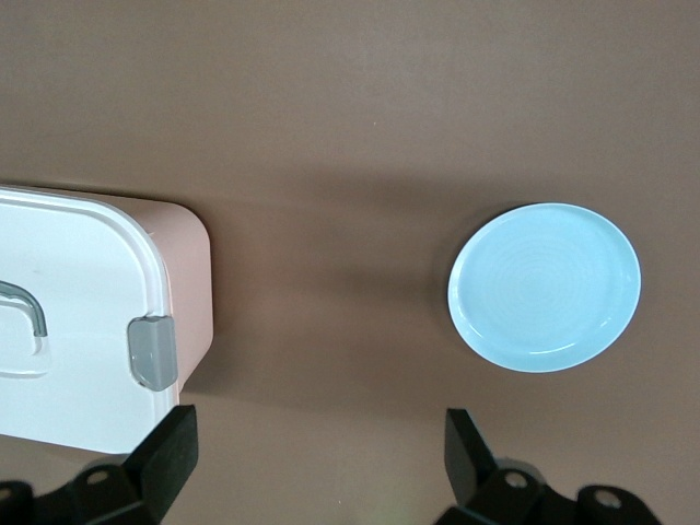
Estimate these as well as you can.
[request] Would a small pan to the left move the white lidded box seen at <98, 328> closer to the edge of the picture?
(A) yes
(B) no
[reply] (B) no
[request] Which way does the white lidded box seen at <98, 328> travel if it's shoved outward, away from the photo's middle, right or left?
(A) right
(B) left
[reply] (B) left
